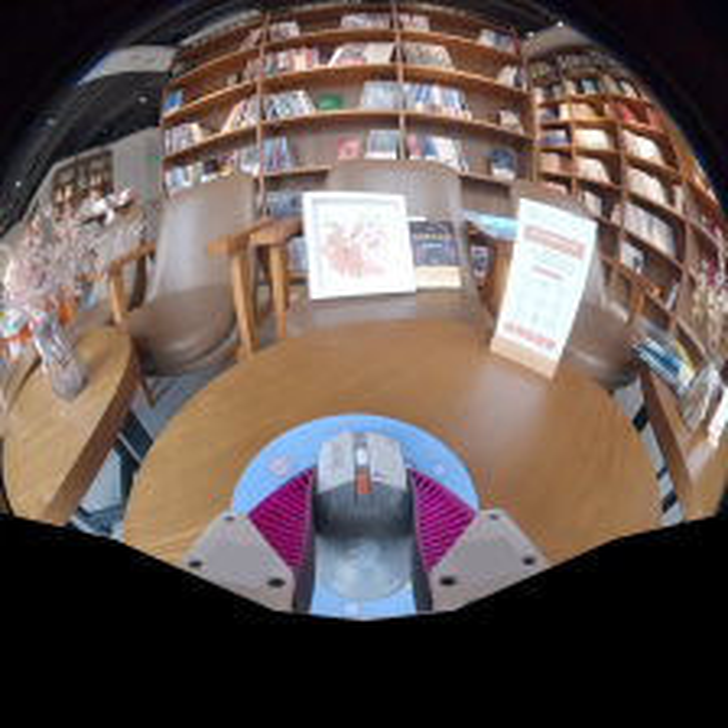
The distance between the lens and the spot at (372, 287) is 0.737 meters.
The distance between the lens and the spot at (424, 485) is 0.131 meters.
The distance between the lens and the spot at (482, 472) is 0.228 meters.
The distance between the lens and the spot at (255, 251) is 0.811 meters.
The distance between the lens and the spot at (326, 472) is 0.133 meters.
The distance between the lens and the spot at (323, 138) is 1.459 meters.
